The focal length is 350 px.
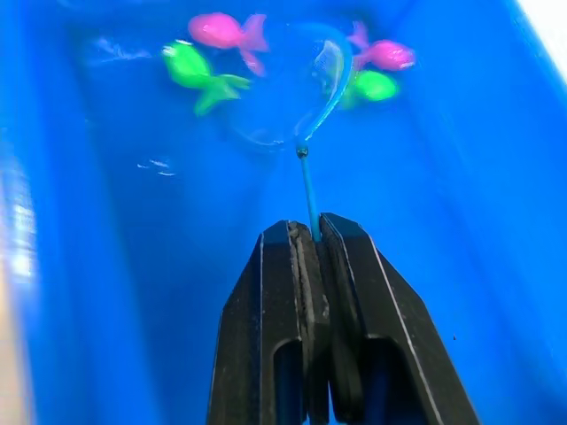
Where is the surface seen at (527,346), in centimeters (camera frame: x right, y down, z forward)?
(11.4, 6.4, 16.3)

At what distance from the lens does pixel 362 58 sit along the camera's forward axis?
18.8 centimetres

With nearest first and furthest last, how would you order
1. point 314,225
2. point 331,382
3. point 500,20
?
point 331,382
point 314,225
point 500,20

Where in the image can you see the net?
[307,190]

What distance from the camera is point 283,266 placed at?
0.068m

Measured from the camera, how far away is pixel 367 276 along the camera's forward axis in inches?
2.57

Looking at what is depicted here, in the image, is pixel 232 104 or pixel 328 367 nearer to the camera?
pixel 328 367

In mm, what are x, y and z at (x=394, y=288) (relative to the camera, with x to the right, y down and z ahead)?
(20, 14, 64)

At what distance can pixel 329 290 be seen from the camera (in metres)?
0.068

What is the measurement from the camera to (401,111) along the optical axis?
0.196m

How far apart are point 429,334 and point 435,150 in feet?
0.513

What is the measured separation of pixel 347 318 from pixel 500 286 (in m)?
0.147

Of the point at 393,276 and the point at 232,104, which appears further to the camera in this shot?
the point at 232,104

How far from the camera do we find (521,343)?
16.4cm

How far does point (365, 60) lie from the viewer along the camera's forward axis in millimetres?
189

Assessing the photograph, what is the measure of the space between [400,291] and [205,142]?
0.390ft

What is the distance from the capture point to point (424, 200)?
182mm

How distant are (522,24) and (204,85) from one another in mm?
142
